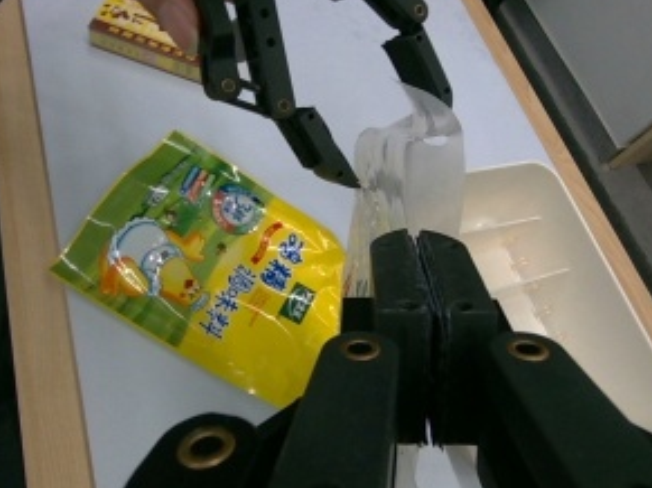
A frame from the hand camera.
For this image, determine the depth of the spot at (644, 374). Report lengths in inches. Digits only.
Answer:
14.1
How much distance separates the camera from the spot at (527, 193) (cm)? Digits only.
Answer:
42.3
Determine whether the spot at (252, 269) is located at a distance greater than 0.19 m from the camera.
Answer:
yes
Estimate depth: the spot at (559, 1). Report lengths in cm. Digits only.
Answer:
154.5
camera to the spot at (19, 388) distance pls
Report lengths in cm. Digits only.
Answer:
33.4
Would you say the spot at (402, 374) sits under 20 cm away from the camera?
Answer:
yes
